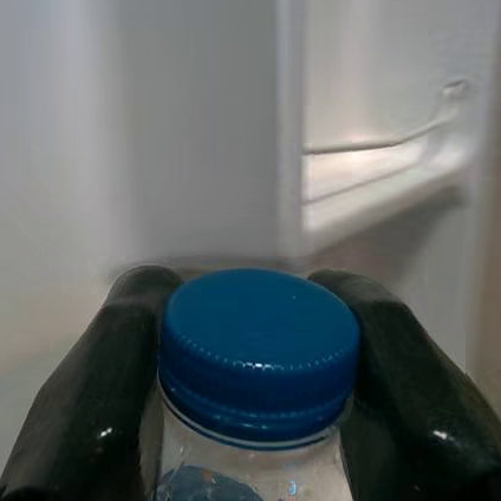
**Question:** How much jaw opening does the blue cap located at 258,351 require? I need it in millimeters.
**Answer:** 27 mm

